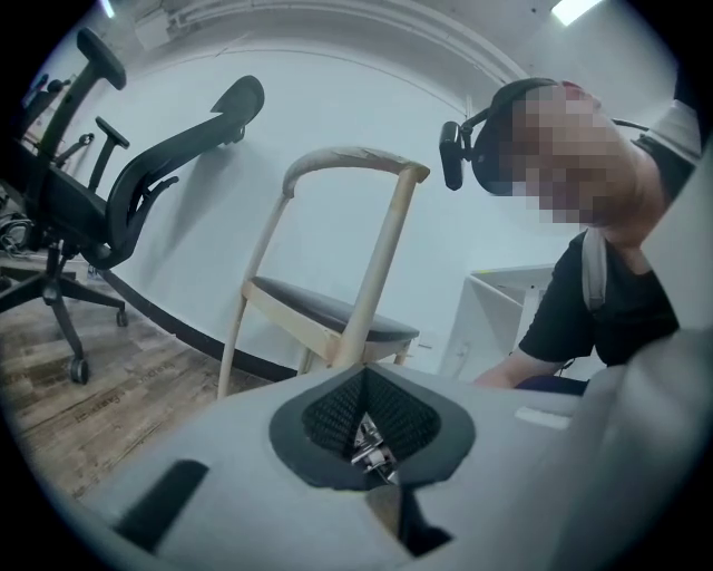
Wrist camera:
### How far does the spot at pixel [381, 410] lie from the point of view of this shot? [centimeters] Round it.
It's 9 cm away.

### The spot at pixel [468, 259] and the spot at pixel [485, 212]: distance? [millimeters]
They're about 392 mm apart.

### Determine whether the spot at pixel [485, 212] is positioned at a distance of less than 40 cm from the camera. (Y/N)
N

